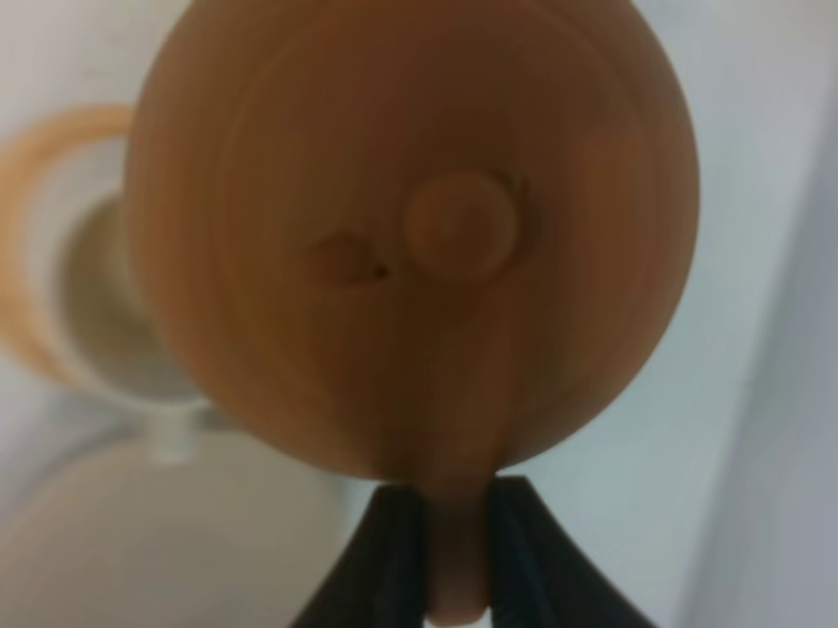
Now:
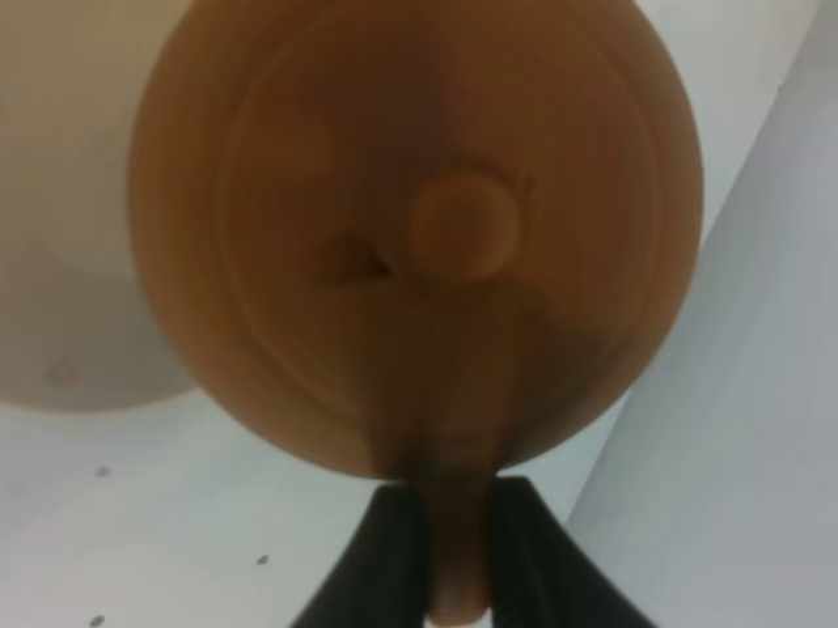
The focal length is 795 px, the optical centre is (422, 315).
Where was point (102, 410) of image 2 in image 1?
out of view
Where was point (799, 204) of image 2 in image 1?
[769, 457]
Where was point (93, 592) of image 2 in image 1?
out of view
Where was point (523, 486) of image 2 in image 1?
on the gripper
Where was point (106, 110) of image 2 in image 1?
[107, 497]
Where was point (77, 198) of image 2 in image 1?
[86, 561]
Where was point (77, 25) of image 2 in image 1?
[83, 447]
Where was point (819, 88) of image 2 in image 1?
[766, 356]
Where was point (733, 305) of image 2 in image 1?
[727, 551]
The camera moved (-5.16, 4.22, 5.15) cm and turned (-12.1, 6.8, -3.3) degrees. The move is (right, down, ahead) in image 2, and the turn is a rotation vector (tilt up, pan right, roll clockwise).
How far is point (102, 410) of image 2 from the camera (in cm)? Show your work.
Match in image 1: out of view, so can't triangulate
Depth ≈ 21.7 cm
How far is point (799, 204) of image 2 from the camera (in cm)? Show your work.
Match in image 1: (769, 457)
Lens distortion: small
With the camera's turn undone = (769, 457) rotated by (12.1, -6.8, 3.3) degrees = (653, 301)
Shift in x = 653 − 799 = -146 px
Pixels from centre = 653 − 422 = 231 px
Depth = (focal length × move right − pixels from centre × move ahead) ÷ shift = (795 × (-5.16) − 231 × 5.15) ÷ (-146) = (-4102.2 − 1189.65) ÷ (-146) = -5291.85 ÷ (-146) = 36.2 cm
